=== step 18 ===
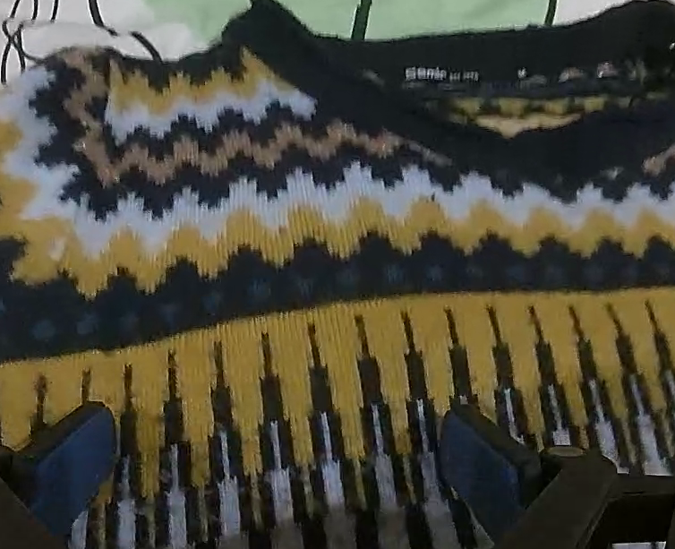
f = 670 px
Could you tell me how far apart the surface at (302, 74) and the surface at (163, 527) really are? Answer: 16.2 cm
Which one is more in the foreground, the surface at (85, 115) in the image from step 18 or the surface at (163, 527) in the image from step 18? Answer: The surface at (163, 527) in the image from step 18
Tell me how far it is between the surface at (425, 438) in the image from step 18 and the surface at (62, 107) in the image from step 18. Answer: 14.6 cm
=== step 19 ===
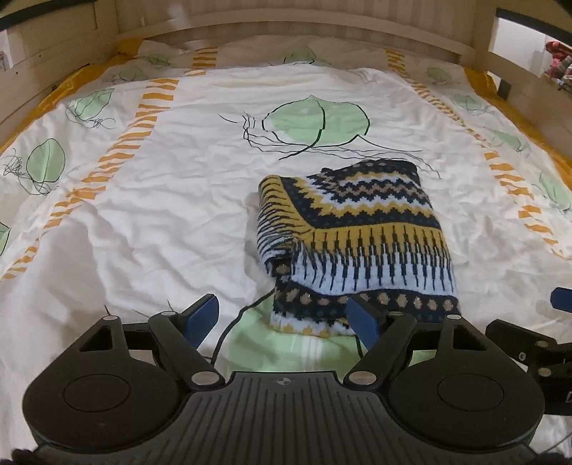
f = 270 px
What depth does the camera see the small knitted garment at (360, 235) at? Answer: 26.2 cm
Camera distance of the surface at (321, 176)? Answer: 35.0 cm
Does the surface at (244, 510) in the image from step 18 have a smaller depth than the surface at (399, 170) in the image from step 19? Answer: Yes
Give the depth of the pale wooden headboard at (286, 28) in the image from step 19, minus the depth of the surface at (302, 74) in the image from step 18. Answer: 71.2 cm
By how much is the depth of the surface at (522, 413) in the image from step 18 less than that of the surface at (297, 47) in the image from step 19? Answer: 71.1 cm
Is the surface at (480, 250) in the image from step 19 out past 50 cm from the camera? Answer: No
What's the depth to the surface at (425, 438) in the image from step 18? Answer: 14.5 cm
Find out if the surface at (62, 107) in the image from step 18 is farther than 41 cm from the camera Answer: No
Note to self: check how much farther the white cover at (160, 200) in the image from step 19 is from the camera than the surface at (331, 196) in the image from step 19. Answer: 5.5 cm
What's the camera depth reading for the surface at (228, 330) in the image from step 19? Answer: 22.8 cm
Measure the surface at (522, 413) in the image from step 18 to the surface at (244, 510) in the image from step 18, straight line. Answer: 6.8 cm
